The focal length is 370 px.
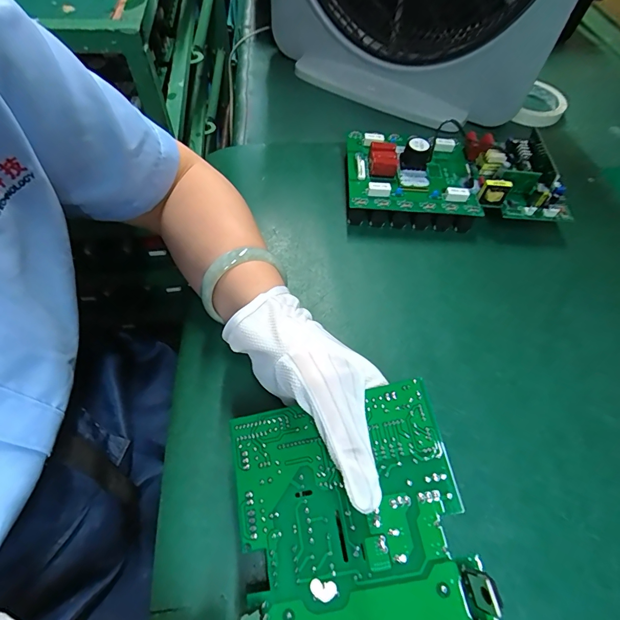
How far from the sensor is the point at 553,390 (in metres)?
0.317

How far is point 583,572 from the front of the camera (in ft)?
0.809

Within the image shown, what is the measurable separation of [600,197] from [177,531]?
22.49 inches

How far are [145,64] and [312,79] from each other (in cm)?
26.7

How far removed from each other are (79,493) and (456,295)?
0.369m

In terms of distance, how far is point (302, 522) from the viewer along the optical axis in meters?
0.216

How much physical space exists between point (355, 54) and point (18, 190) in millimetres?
453

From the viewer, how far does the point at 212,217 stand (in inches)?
12.10

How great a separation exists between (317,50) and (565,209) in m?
0.387

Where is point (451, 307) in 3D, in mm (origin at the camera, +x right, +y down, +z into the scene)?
(132, -3, 349)

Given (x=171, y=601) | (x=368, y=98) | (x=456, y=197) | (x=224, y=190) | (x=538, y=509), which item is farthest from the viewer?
(x=368, y=98)

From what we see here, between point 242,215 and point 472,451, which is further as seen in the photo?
point 242,215

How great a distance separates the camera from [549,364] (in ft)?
1.081

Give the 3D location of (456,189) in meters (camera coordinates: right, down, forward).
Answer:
(0.149, -0.123, 0.380)

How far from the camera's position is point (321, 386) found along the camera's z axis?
217mm

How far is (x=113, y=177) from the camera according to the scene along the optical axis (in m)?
0.284

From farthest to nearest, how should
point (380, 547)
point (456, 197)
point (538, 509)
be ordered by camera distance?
point (456, 197) → point (538, 509) → point (380, 547)

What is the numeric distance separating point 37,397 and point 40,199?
131 millimetres

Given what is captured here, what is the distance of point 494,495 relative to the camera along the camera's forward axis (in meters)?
0.271

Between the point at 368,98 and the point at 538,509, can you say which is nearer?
the point at 538,509

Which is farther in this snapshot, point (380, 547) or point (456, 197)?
point (456, 197)

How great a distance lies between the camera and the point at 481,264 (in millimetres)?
382

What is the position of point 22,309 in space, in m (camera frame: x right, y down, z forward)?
(-0.184, 0.000, 0.240)
